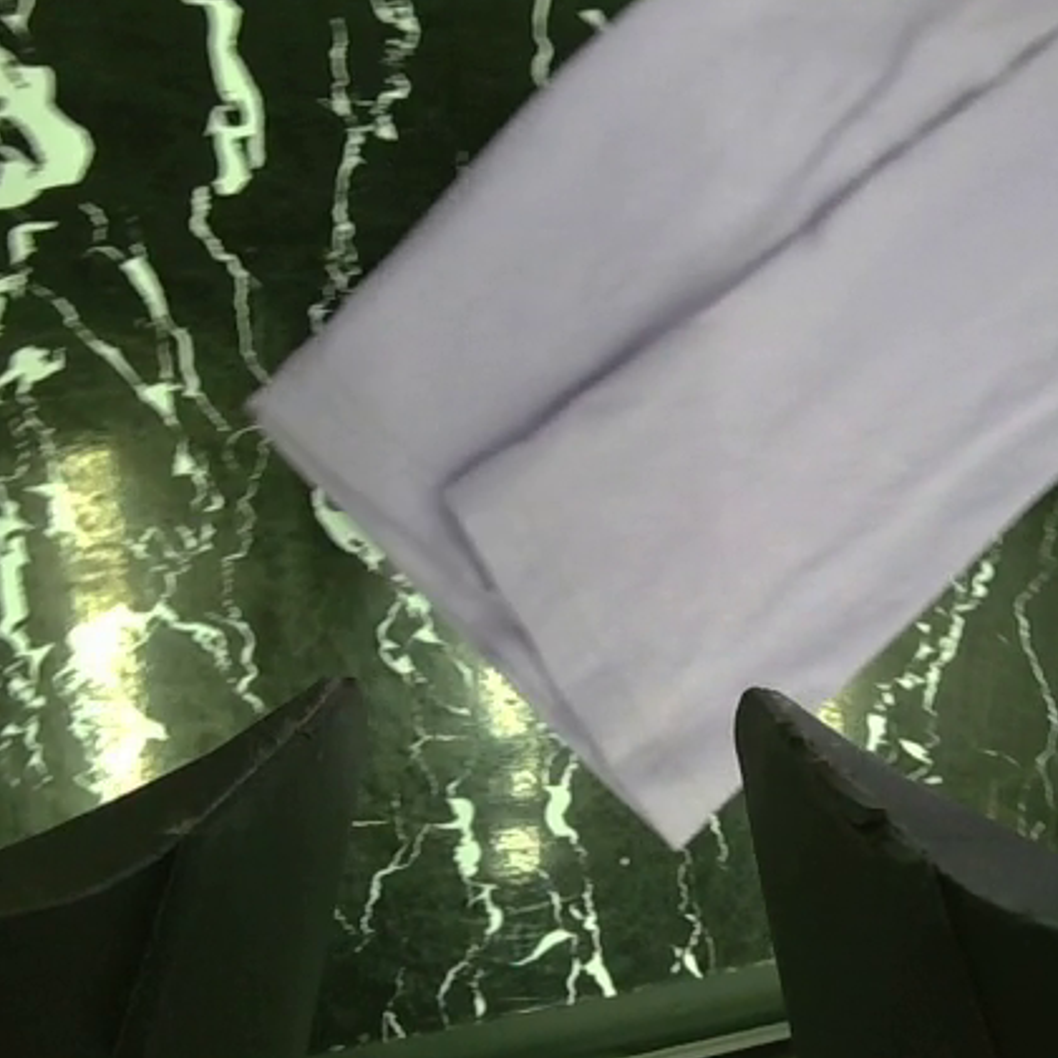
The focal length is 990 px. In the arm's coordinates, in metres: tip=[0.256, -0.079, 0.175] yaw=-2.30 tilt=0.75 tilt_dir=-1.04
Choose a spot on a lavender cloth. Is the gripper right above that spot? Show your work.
Lavender cloth: pixel (842, 243)
Where the gripper would land: (408, 561)
Error right in the image ≈ 0.142 m
Error up in the image ≈ 0.104 m
Image right, in the arm's axes = (cos(yaw), sin(yaw)) = (cos(-2.30), sin(-2.30)) = (-0.666, -0.746)
Image up, in the arm's axes = (-sin(yaw), cos(yaw)) = (0.746, -0.666)
Move = error right × image right + error up × image up = 0.142 × (-0.666, -0.746) + 0.104 × (0.746, -0.666) = (-0.017, -0.175) m
Goal = tip + move = (0.256, -0.079) + (-0.017, -0.175) = (0.239, -0.254) m
Length of the move = √((-0.017)² + (-0.175)²) = 0.176 m
Lined up (within 0.02 m)? 0.176 ≥ 0.02, so no
